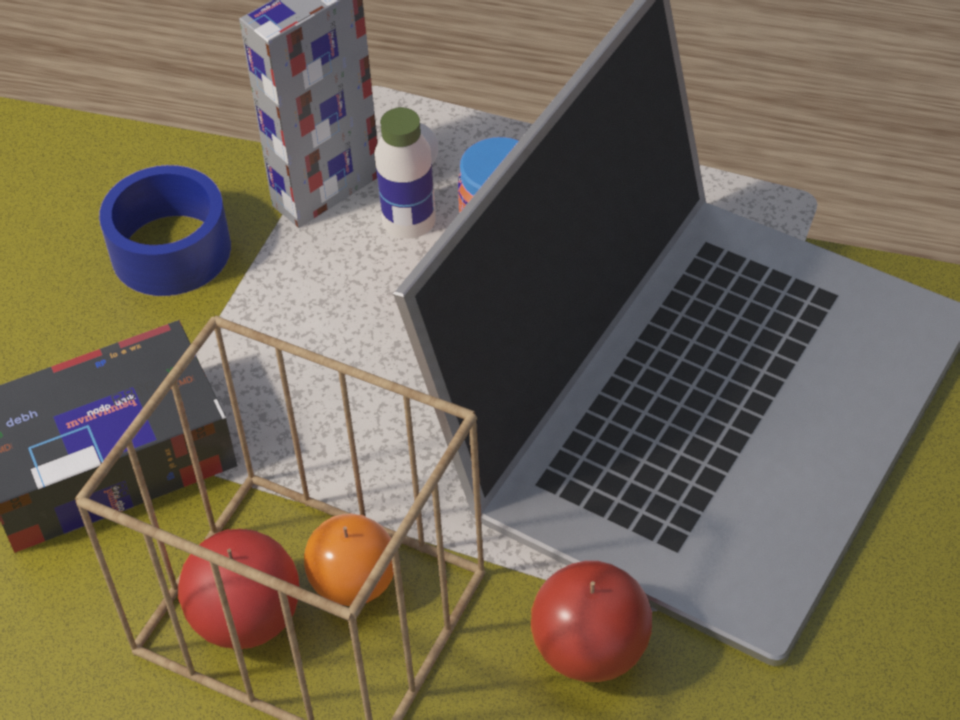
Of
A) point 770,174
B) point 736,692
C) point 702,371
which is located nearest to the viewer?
point 736,692

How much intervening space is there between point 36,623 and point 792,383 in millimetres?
555

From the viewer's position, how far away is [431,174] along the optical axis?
1.364m

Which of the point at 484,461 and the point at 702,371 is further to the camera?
the point at 702,371

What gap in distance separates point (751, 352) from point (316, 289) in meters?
0.336

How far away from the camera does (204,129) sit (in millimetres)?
2470

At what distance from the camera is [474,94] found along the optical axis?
2.497 m

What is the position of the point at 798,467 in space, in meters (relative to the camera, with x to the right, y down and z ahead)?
(0.222, 0.075, 1.233)

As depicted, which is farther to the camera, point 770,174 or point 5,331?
point 770,174

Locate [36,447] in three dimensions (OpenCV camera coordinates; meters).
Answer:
(-0.302, 0.060, 1.205)

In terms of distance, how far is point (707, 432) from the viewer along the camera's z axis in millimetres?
1253

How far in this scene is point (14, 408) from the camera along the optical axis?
122.6 cm

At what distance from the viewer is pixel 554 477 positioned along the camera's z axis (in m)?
1.233

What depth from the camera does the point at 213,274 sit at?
137.4 cm

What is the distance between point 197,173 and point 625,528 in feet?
1.472

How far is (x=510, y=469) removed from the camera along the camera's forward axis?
1235mm

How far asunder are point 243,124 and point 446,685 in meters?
1.465

